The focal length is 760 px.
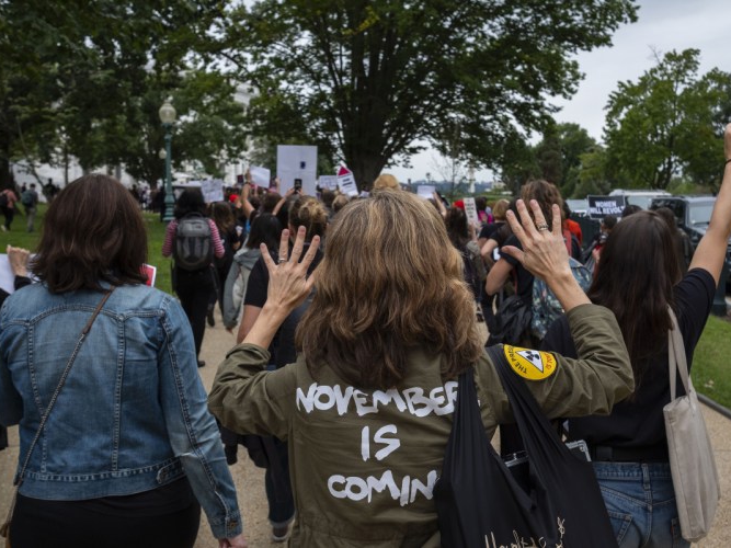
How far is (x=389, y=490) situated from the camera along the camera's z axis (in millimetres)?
1753

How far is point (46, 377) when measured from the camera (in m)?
2.28

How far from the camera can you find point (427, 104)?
27602mm

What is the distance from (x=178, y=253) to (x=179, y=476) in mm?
5161

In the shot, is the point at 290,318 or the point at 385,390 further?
the point at 290,318

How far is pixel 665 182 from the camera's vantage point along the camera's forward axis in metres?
43.5

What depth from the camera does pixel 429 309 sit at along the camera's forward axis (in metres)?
1.76

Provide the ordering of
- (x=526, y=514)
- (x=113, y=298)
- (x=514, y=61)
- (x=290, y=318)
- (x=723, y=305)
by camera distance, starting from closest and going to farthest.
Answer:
(x=526, y=514)
(x=113, y=298)
(x=290, y=318)
(x=723, y=305)
(x=514, y=61)

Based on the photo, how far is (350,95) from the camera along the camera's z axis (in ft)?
88.3

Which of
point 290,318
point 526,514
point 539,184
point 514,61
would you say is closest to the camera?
point 526,514

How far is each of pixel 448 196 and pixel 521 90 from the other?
4.88 metres

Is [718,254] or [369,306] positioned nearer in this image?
[369,306]

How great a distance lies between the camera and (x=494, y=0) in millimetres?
24517

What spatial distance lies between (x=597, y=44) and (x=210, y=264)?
21429mm

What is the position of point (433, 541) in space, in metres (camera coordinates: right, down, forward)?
(0.16, 0.61, 1.74)

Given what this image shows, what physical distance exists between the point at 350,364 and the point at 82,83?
33.4 meters

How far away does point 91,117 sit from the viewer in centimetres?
3324

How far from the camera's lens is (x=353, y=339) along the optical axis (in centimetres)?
176

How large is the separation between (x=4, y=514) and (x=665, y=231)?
4.17 m

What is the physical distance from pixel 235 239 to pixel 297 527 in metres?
8.37

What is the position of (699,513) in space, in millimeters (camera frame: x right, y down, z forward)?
(1011, 724, 2281)

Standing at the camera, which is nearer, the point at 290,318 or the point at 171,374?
the point at 171,374

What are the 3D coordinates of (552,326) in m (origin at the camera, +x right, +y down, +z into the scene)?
(0.60, 0.17, 2.43)
